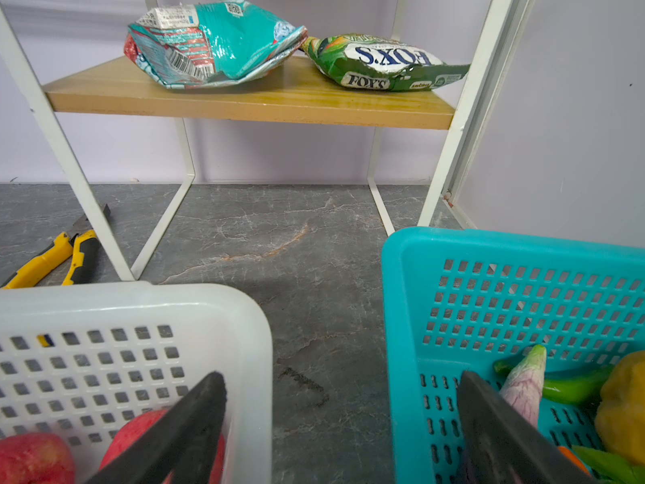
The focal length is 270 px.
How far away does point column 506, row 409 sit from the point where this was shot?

0.069 metres

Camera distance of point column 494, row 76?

0.366 metres

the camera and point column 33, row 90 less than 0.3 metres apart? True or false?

true

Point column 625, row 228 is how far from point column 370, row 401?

0.272 metres

